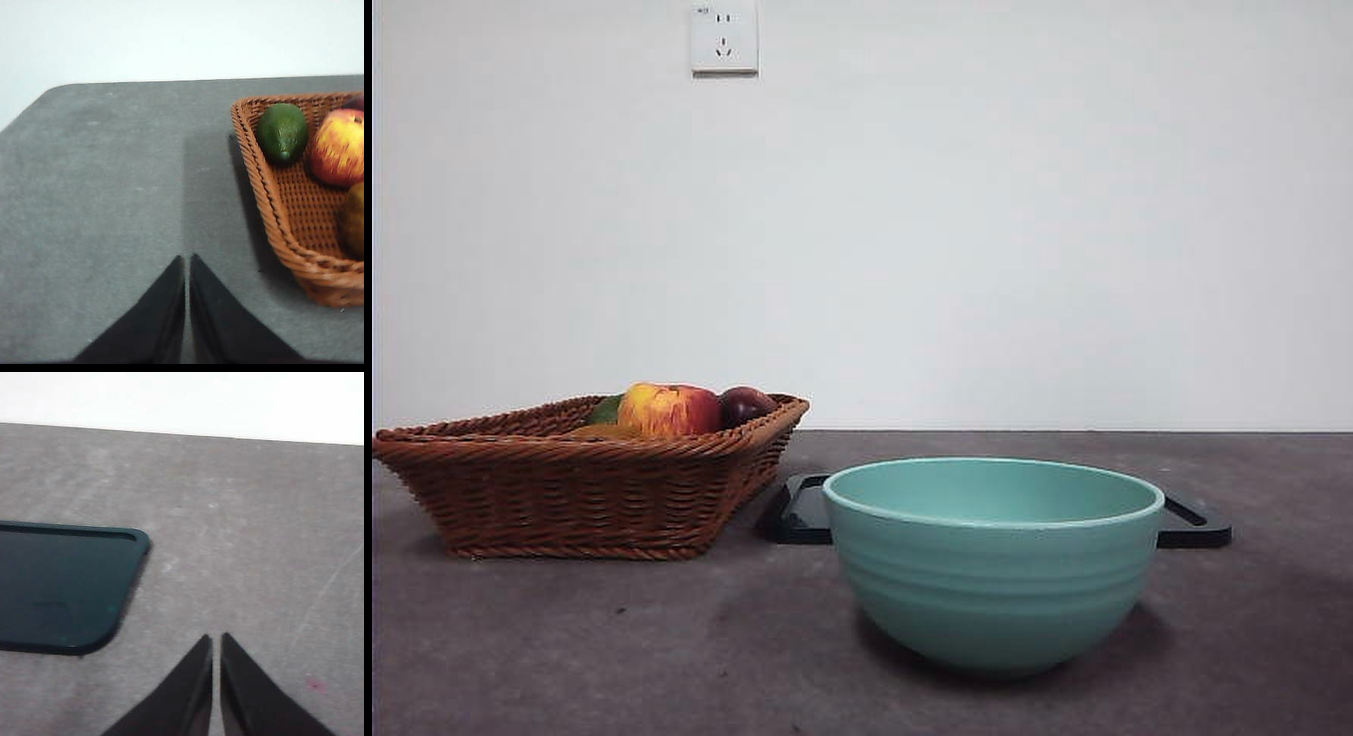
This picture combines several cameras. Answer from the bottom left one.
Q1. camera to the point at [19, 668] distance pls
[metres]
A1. 0.263 metres

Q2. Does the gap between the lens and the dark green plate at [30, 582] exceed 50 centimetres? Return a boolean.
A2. False

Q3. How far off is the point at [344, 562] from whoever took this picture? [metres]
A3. 0.359 metres

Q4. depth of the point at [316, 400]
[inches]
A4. 24.7 inches

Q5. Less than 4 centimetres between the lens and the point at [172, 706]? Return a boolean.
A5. False

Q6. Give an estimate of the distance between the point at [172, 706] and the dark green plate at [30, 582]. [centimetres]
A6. 28.2 centimetres

